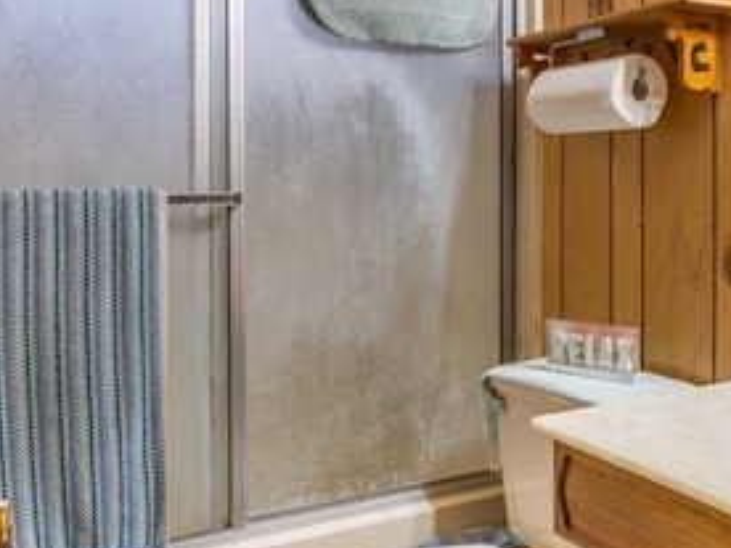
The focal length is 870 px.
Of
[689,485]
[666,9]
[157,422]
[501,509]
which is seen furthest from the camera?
[501,509]

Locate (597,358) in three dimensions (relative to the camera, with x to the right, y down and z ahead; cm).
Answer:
(51, 18, 186)

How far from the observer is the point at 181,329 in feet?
6.33

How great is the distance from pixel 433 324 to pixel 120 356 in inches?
28.3

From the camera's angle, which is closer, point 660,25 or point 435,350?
point 660,25

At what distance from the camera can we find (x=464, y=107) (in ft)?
6.99

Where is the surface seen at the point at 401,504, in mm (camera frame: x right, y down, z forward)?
(96, 542, 2134)

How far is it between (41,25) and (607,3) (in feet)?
3.93

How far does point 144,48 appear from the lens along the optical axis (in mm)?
1844

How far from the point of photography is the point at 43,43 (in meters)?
1.78

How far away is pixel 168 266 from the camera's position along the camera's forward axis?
6.22 feet

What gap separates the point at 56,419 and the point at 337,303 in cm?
61

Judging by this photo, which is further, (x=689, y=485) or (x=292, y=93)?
(x=292, y=93)

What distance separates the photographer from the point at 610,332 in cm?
185

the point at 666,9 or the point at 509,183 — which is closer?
the point at 666,9

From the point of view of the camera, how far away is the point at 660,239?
179 centimetres

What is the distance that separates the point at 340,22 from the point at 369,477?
106cm

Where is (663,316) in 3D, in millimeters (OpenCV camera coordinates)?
(638, 92, 1798)

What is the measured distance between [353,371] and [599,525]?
0.90 m

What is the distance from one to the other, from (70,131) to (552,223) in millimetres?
1106

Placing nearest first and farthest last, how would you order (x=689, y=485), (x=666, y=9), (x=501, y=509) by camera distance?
(x=689, y=485)
(x=666, y=9)
(x=501, y=509)

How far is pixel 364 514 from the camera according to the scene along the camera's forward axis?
208 cm
